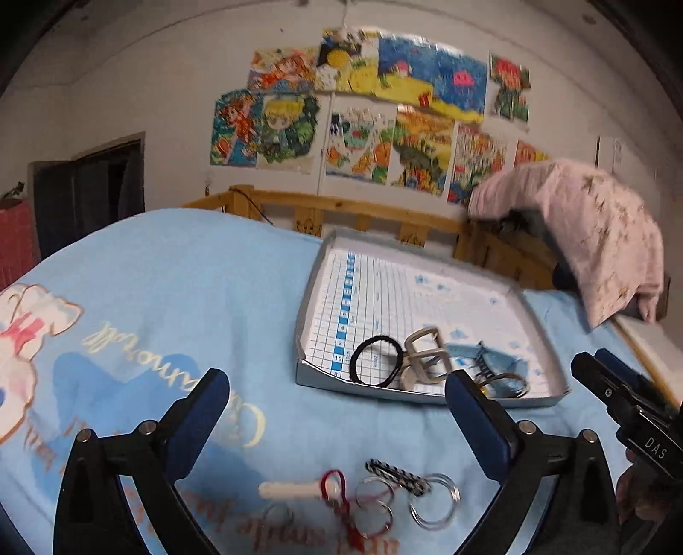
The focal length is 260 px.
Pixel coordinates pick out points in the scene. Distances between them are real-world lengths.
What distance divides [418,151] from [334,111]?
15.09 inches

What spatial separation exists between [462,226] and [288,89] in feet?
3.144

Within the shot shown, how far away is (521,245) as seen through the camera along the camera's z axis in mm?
724

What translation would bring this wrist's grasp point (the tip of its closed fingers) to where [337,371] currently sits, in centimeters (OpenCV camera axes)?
(-0.1, 3.5, 11.3)

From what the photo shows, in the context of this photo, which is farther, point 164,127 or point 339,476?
point 164,127

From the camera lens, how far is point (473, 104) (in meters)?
0.791

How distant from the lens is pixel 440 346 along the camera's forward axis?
219mm

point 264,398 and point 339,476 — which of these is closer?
point 339,476

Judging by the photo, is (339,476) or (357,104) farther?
(357,104)

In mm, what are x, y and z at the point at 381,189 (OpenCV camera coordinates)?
(181, -455, 1024)

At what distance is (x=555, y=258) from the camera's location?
1.771 ft

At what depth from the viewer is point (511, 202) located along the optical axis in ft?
2.139

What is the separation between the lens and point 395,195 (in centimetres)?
103.1

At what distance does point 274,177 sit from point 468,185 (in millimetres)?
847

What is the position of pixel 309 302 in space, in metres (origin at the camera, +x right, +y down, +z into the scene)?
(-0.030, 0.004, 0.278)

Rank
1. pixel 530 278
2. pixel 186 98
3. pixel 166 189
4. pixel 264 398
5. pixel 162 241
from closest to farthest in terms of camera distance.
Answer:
1. pixel 264 398
2. pixel 162 241
3. pixel 530 278
4. pixel 186 98
5. pixel 166 189

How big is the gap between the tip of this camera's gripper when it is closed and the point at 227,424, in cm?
10.9

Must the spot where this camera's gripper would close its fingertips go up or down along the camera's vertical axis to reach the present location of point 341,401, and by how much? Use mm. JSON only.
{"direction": "down", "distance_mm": 57}

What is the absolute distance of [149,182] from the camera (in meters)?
1.047

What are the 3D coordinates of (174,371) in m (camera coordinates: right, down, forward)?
(-0.134, 0.060, 0.179)

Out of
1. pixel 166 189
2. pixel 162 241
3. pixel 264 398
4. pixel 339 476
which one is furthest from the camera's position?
pixel 166 189

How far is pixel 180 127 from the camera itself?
2.989 ft

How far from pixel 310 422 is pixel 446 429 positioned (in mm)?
126

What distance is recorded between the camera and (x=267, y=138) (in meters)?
0.947

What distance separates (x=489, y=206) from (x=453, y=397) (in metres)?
0.947

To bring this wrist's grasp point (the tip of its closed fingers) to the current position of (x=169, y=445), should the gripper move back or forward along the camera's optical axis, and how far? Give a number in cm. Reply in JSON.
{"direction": "back", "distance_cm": 7.5}

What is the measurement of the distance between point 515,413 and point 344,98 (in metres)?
1.142
